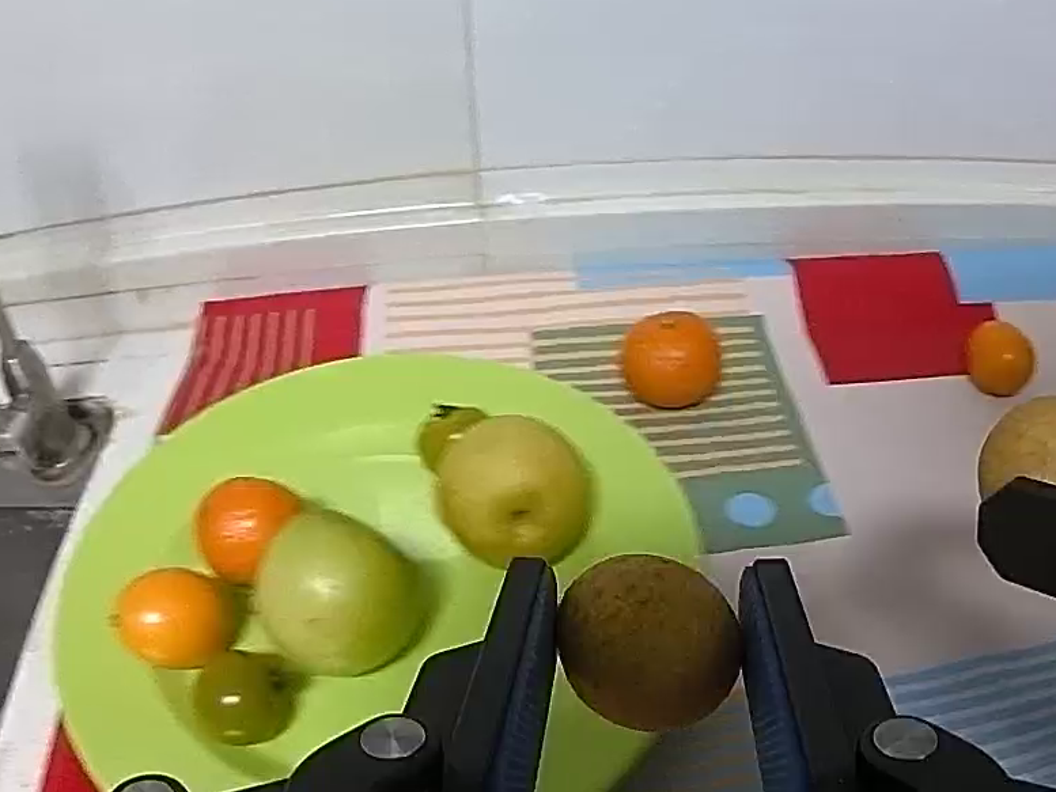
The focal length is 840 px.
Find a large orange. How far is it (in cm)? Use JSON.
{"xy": [667, 357], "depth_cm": 33.1}
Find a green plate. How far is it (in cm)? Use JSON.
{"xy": [328, 431], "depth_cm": 31.1}
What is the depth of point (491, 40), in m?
0.349
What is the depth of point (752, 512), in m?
0.300
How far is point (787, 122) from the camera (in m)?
0.396
